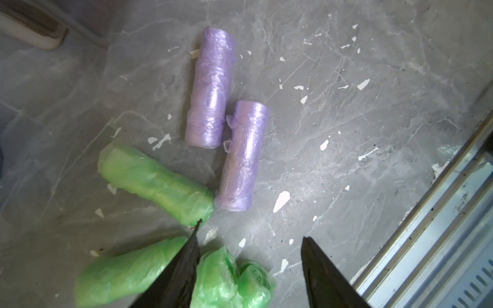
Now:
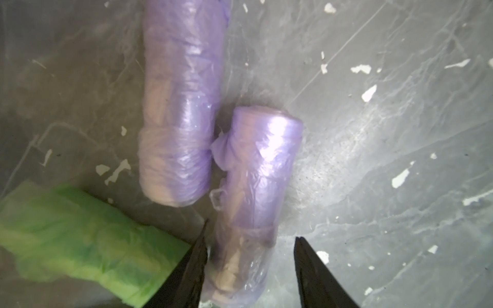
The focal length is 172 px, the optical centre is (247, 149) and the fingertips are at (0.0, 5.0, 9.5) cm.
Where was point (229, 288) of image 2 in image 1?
[232, 196]
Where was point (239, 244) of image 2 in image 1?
[238, 167]
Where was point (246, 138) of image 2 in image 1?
[243, 113]
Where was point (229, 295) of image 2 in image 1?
[232, 200]
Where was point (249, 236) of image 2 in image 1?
[243, 162]
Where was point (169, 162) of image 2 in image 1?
[205, 123]
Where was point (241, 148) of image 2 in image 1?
[240, 118]
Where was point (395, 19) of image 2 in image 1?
[312, 65]
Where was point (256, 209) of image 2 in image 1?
[247, 148]
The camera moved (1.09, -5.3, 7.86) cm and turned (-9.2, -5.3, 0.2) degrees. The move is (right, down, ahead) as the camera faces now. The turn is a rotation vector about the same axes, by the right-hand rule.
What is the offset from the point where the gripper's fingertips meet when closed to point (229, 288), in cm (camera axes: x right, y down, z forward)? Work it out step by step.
In image 1: (232, 196)
Lens distortion: small
Corrected for the turn = (232, 196) rotated by (9.2, 5.3, -0.2) degrees = (248, 167)
Parallax in y = 167 − 288 = -121 px
Pixels from centre = 167 − 149 = 18 px
Depth = (focal length × move down − pixels from centre × move ahead) / parallax = (172 × (-5.3) − 18 × 7.86) / (-121) = (-911.6 − 141.48) / (-121) = -1053.08 / (-121) = 8.7 cm
Right of the camera ≈ -0.9 cm
Down from the camera ≈ 6.6 cm
From the fingertips = (right, down, depth) − fingertips = (-0.9, 6.6, 8.7) − (0.0, 5.0, 9.5) = (-0.9, 1.6, -0.8) cm
Would closing now pinch that exact spot? yes
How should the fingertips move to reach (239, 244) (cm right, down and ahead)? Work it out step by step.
In image 1: (238, 167)
Lens distortion: small
Corrected for the turn = (238, 167) rotated by (9.2, 5.3, -0.2) degrees = (254, 139)
Parallax in y = 139 − 244 = -105 px
Pixels from centre = 139 − 149 = -10 px
Depth = (focal length × move down − pixels from centre × move ahead) / parallax = (172 × (-5.3) − (-10) × 7.86) / (-105) = (-911.6 − (-78.6)) / (-105) = -833 / (-105) = 7.9 cm
Right of the camera ≈ -0.4 cm
Down from the camera ≈ 4.1 cm
From the fingertips = (right, down, depth) − fingertips = (-0.4, 4.1, 7.9) − (0.0, 5.0, 9.5) = (-0.4, -0.9, -1.6) cm
Would closing now pinch that exact spot? maybe
